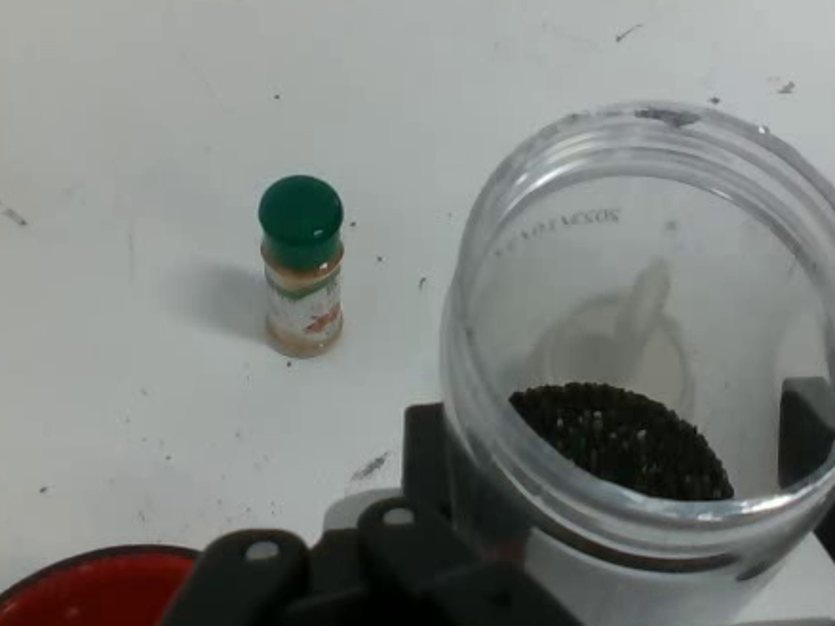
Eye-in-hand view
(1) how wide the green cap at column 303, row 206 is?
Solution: 3.3 centimeters
